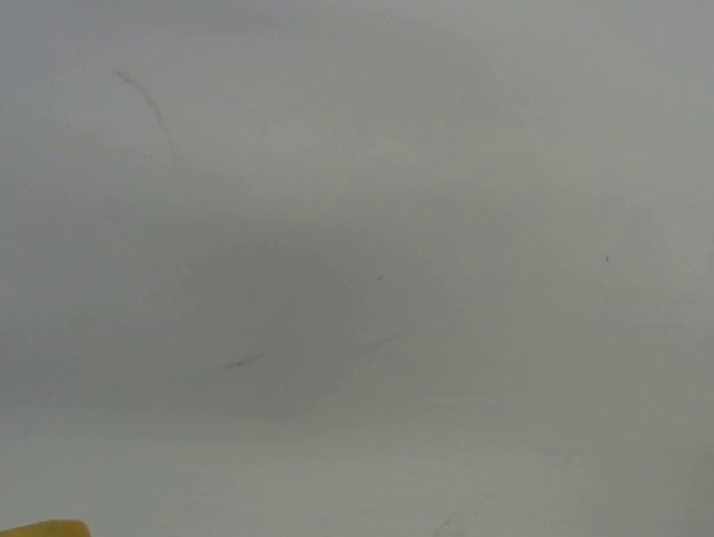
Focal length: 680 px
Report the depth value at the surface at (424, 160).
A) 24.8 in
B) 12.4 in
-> B)
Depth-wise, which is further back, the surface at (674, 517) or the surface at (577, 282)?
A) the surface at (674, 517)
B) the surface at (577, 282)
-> B)
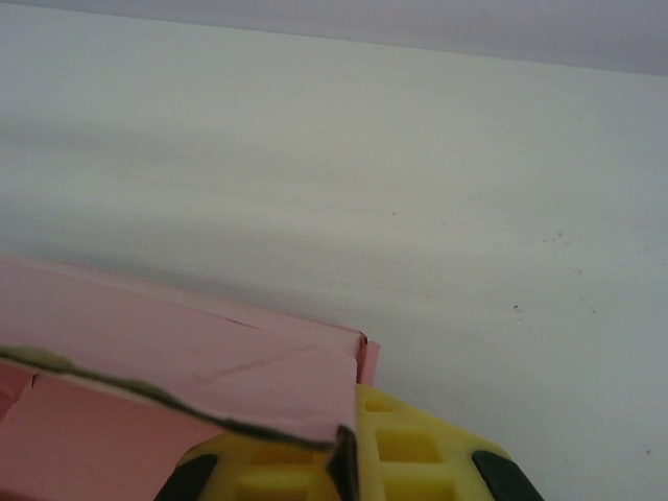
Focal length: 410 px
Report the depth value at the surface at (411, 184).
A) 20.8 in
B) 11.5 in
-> B)
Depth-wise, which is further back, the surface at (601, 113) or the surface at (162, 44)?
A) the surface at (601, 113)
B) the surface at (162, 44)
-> B)
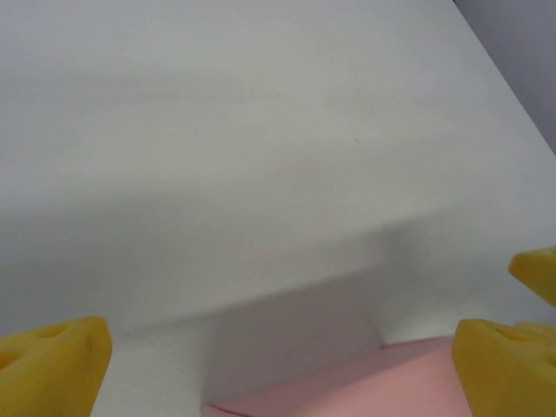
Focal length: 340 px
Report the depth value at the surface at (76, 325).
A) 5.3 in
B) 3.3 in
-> B)
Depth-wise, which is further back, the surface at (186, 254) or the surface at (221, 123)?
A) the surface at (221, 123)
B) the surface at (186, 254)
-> A)
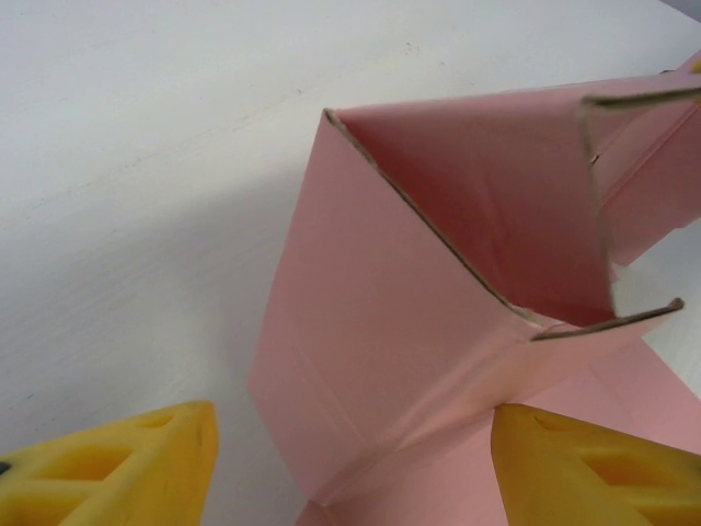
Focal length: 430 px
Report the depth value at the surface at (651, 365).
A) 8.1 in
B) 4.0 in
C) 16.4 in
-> A)
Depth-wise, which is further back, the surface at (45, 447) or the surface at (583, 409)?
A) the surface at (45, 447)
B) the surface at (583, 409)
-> B)
